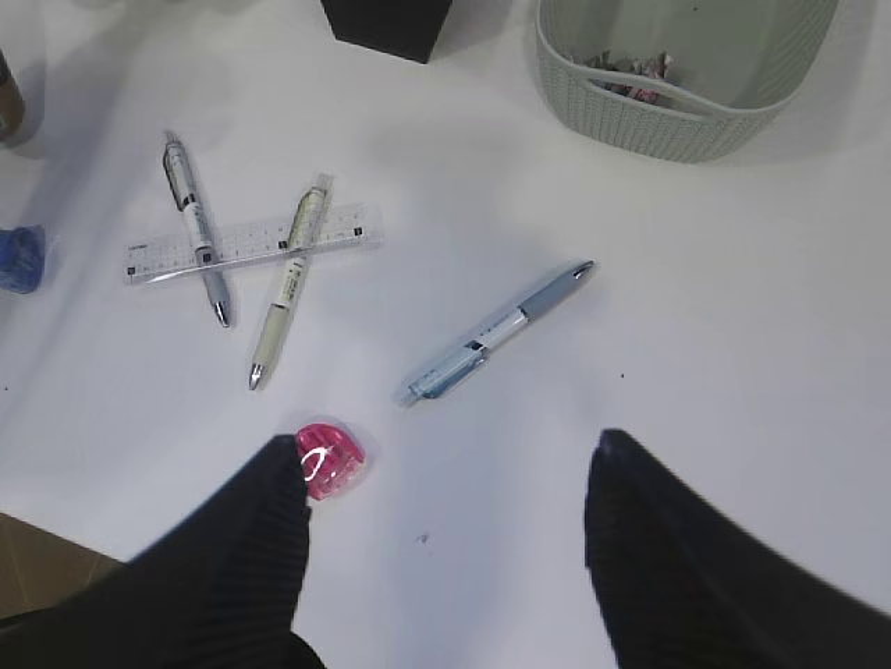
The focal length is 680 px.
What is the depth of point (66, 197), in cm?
48.0
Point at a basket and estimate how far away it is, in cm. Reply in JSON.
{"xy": [744, 55], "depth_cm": 45.6}
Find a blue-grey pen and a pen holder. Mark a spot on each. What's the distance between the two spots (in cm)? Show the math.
Blue-grey pen: at (468, 358), depth ≈ 41.5 cm
Pen holder: at (400, 28), depth ≈ 45.4 cm
Difference across the image ≈ 22.0 cm
Depth difference = 45.4 - 41.5 = 3.9 cm
Straight-line distance = sqrt(difference across the image^2 + depth difference^2) = sqrt(22.0^2 + 3.9^2) = 22.3 cm
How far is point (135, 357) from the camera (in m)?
0.45
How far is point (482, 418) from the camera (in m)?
0.41
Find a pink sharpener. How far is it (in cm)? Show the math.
Location: (332, 459)
Opposite edges: (324, 423), (341, 490)
Apparent span = sqrt((341 - 324)^2 + (490 - 423)^2) = 69 px
Actual span ≈ 4.0 cm
Distance = focal length * actual span / apparent span = 680 * 4.0 / 69 = 39.4 cm
